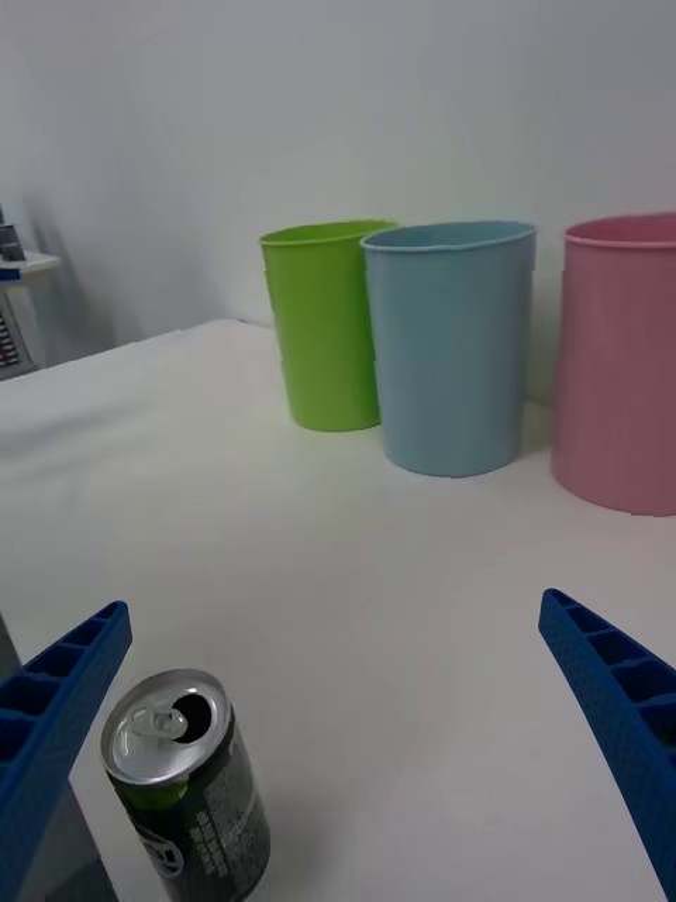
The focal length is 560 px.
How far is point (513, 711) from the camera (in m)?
0.320
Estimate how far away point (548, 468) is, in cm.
55.1
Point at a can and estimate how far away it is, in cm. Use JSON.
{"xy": [186, 802], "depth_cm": 20.8}
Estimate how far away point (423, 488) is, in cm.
54.2
